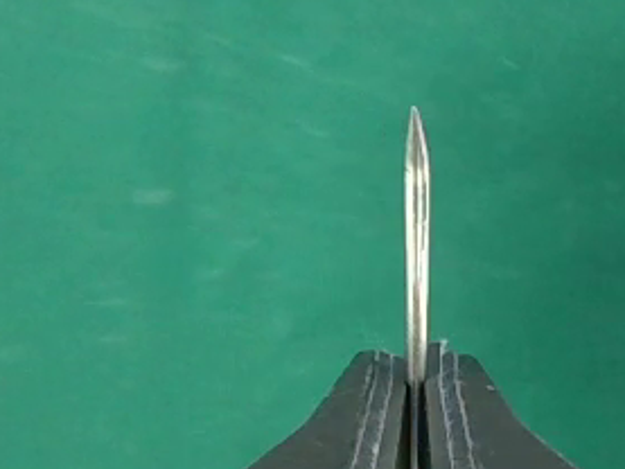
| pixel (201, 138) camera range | 251 millimeters |
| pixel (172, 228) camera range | 255 millimeters |
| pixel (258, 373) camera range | 256 millimeters |
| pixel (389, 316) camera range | 247 millimeters |
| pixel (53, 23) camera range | 254 millimeters |
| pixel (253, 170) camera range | 249 millimeters |
